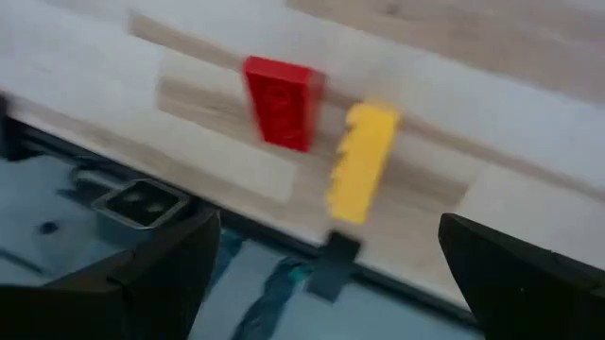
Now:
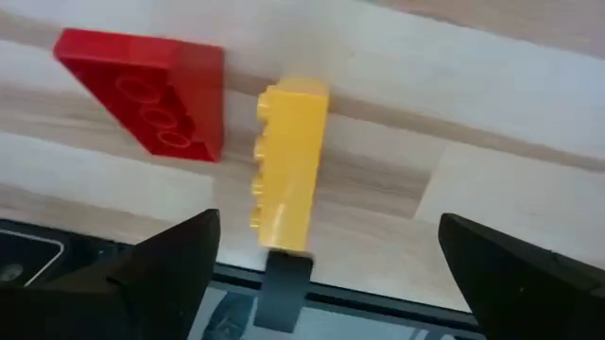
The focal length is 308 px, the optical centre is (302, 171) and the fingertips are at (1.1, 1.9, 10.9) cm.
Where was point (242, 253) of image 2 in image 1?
[309, 227]
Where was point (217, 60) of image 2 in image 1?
[322, 81]
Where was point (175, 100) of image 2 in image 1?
[300, 105]
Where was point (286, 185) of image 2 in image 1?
[357, 178]
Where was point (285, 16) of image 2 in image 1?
[375, 58]
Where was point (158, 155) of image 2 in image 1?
[268, 141]
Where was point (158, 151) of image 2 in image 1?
[270, 139]
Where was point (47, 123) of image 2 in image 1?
[196, 110]
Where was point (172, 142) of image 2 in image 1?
[283, 133]
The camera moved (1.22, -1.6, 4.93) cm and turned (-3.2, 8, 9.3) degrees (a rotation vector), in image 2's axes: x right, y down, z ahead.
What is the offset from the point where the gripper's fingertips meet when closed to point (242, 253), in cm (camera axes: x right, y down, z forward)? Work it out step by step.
Match in image 1: (309, 227)
Lens distortion: small
With the camera's turn undone = (309, 227) rotated by (3.2, -8, -9.3) degrees = (274, 211)
Shift in y = 211 − 253 = -42 px
Pixels from centre = 211 − 171 = 40 px
Depth = (focal length × move down − pixels from centre × move ahead) / shift = (308 × (-1.6) − 40 × 4.93) / (-42) = (-492.8 − 197.2) / (-42) = -690 / (-42) = 16.4 cm
Right of the camera = (x − centre x) × depth / focal length = (242 − 302) × 16.4 / 308 = -3.2 cm
Down from the camera = (y − centre y) × depth / focal length = (253 − 171) × 16.4 / 308 = 4.4 cm
From the fingertips = (right, down, depth) − fingertips = (-3.2, 4.4, 16.4) − (1.1, 1.9, 10.9) = (-4.3, 2.5, 5.5) cm
Between the fingers? no
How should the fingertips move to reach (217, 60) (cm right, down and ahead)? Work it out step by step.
Match in image 1: (322, 81)
Lens distortion: small
With the camera's turn undone = (322, 81) rotated by (3.2, -8, -9.3) degrees = (262, 63)
Shift in x = 262 − 217 = 45 px
Pixels from centre = 262 − 302 = -40 px
Depth = (focal length × move right − pixels from centre × move ahead) / shift = (308 × 1.22 − (-40) × 4.93) / 45 = (375.76 − (-197.2)) / 45 = 572.96 / 45 = 12.7 cm
Right of the camera = (x − centre x) × depth / focal length = (217 − 302) × 12.7 / 308 = -3.5 cm
Down from the camera = (y − centre y) × depth / focal length = (60 − 171) × 12.7 / 308 = -4.6 cm
From the fingertips = (right, down, depth) − fingertips = (-3.5, -4.6, 12.7) − (1.1, 1.9, 10.9) = (-4.6, -6.5, 1.8) cm
Between the fingers? no
